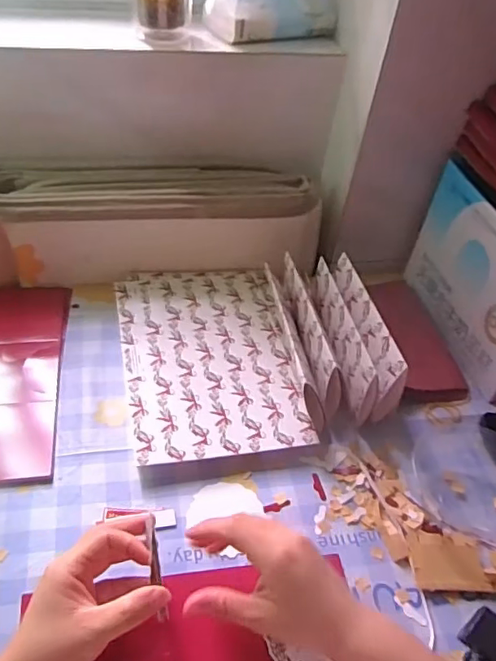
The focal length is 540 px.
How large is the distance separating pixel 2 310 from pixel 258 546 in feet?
1.518

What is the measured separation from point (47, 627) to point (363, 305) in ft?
1.364

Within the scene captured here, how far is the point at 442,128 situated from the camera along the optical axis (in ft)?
2.138

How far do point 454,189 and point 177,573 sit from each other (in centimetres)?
49.0

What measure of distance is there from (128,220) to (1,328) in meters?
0.199

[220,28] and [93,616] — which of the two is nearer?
[93,616]

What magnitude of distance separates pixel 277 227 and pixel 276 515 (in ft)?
1.166

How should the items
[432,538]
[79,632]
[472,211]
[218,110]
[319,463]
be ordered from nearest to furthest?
[79,632] → [432,538] → [319,463] → [472,211] → [218,110]

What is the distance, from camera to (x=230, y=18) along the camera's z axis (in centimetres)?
62.8

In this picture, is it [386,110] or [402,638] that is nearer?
[402,638]

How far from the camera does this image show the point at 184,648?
0.367 m

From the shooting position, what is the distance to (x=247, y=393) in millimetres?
544

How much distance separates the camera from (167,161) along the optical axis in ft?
2.204

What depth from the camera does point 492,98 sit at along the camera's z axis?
595mm

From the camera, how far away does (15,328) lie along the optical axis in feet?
2.094

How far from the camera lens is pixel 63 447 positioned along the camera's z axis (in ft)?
1.616

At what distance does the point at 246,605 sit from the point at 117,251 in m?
0.458

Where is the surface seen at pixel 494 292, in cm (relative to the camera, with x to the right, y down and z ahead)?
(24.8, -3.6, 56.7)

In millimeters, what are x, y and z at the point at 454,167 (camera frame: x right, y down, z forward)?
(219, -171, 616)

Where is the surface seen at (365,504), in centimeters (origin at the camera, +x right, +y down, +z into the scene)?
(10.6, 15.8, 47.9)

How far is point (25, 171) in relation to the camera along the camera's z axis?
0.637m

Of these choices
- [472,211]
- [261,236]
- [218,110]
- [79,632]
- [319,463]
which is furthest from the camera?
[218,110]
